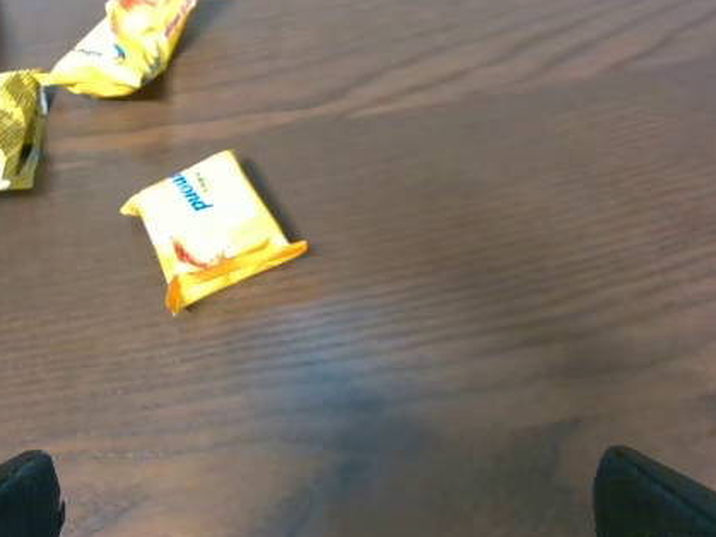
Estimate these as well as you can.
Side of the yellow Le-mond packet @ (214, 231) with respect to the end effector: left or right?
Answer:
Left for the yellow Le-mond packet @ (214, 231).
Give the along-axis distance from the fingertip plane to the yellow Le-mond packet @ (214, 231). (in millimetres)
Answer:
Close to 146 millimetres.
